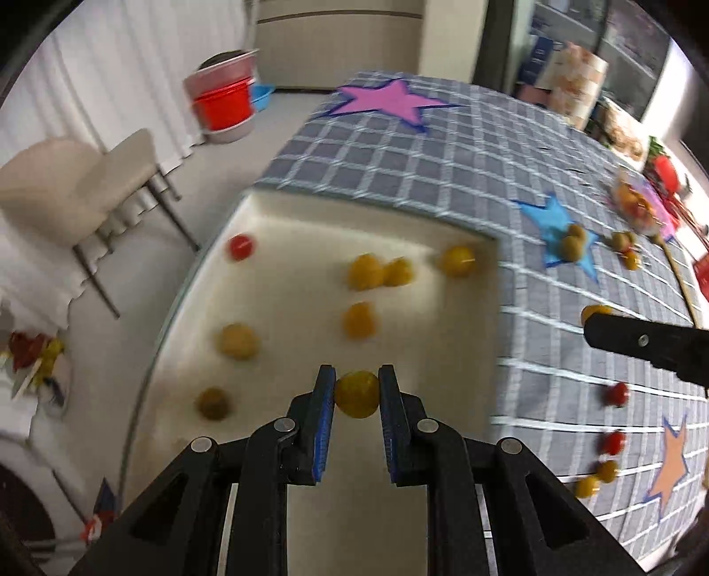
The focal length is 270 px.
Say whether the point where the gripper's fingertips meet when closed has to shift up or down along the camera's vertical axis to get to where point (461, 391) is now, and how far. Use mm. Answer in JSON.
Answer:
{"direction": "down", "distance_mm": 23}

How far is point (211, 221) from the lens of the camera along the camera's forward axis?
0.952 metres

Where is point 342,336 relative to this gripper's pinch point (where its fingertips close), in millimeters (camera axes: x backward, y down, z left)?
(-48, -13, 10)

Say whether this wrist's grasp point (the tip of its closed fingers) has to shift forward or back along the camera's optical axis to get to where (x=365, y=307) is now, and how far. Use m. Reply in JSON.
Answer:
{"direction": "forward", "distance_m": 0.039}

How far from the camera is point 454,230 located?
189 millimetres

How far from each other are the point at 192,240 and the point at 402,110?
0.857m

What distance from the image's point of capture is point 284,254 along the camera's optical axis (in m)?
0.208

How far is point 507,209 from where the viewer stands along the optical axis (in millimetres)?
238

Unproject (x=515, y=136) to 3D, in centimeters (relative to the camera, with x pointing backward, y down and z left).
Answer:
(-31.5, -25.9, -24.5)

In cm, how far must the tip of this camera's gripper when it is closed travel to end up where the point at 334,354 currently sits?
4.5

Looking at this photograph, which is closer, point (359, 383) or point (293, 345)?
point (359, 383)

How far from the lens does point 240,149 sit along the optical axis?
1.171 metres

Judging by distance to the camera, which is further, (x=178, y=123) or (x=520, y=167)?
(x=178, y=123)

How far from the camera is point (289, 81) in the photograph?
138.7 centimetres

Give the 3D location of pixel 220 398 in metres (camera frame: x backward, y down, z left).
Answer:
(-0.145, 0.058, 0.083)

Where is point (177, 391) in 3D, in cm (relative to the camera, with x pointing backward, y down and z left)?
(-15.6, 6.3, 12.7)

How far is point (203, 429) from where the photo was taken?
0.147m

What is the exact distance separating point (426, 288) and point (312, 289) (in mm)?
83

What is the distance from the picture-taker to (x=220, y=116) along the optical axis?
3.498 ft

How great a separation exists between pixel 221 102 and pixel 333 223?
141.3 cm

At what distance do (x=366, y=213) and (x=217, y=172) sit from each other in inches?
49.73

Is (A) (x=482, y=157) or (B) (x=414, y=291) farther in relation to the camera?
(A) (x=482, y=157)

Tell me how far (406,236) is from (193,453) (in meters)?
0.197

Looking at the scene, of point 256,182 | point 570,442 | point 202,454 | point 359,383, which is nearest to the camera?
point 202,454

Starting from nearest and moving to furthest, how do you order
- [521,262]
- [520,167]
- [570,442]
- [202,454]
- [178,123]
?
[202,454], [570,442], [521,262], [520,167], [178,123]

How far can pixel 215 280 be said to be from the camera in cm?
19.1

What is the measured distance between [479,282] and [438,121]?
0.890 ft
